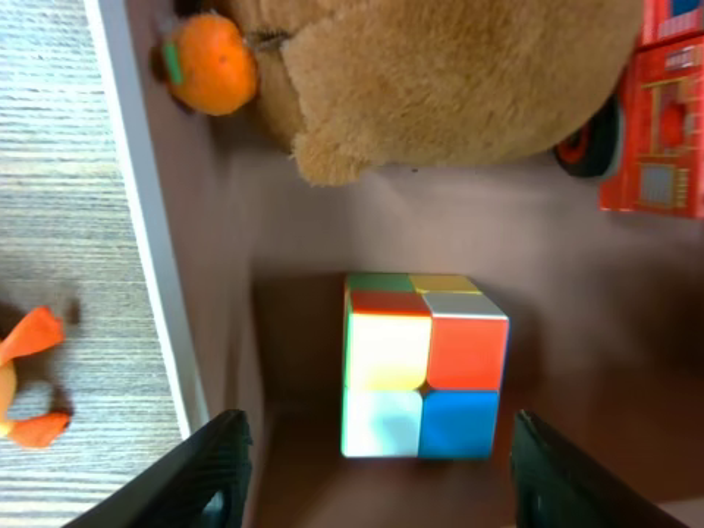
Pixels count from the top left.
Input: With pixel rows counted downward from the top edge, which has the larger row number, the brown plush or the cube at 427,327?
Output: the cube
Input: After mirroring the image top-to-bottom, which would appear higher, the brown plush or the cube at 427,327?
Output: the cube
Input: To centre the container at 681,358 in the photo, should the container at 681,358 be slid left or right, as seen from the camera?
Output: left
